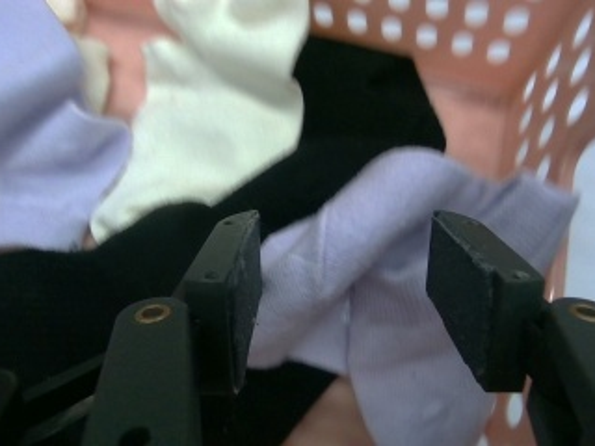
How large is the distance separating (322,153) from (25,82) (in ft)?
0.372

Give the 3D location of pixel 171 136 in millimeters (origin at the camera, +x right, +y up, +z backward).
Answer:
(-50, 35, -163)

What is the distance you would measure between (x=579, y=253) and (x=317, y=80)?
12.7cm

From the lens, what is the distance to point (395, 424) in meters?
0.125

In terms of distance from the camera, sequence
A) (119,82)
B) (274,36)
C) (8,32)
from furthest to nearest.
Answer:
(119,82), (8,32), (274,36)

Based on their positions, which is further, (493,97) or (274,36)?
(493,97)

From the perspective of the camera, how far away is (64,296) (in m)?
0.152

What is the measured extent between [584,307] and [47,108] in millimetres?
182

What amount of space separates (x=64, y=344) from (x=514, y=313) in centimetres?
14.5

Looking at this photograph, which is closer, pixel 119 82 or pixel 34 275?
pixel 34 275

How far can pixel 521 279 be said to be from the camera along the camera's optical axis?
67 mm

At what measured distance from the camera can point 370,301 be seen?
0.137m

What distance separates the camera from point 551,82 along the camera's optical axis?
13.9 cm

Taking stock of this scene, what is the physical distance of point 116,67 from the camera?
192mm

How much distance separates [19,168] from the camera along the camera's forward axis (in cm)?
16.7

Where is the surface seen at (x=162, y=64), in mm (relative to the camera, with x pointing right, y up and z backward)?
(-56, 66, -170)

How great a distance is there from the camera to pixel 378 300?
0.135m

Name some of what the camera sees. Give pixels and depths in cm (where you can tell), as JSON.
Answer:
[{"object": "cream sock", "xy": [218, 103], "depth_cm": 15.6}, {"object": "black sock", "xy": [12, 287], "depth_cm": 15.5}, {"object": "lavender sock", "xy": [404, 231]}]
